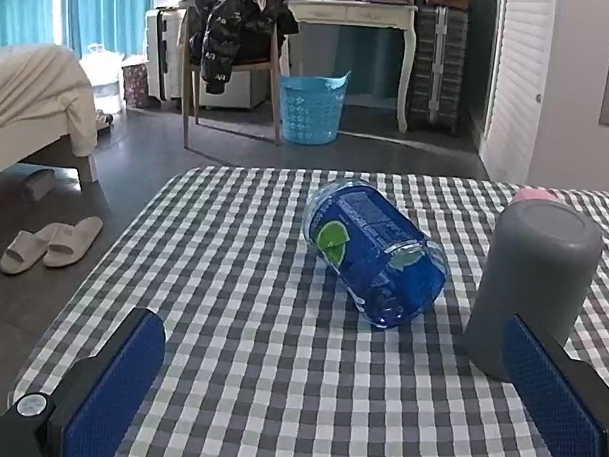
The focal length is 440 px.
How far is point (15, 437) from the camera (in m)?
0.052
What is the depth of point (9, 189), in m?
1.540
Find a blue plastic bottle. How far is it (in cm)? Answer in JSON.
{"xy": [392, 272], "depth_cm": 27.2}
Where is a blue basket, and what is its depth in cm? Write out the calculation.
Pixel: (310, 99)
Edges: (280, 110), (340, 109)
Apparent size = √((340 - 280)² + (110 - 109)²) = 60 px
Real size ≈ 30.4 cm
Distance = focal length · real size / apparent size = 440 · 30.4 / 60 = 222.9 cm
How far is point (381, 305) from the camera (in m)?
0.282
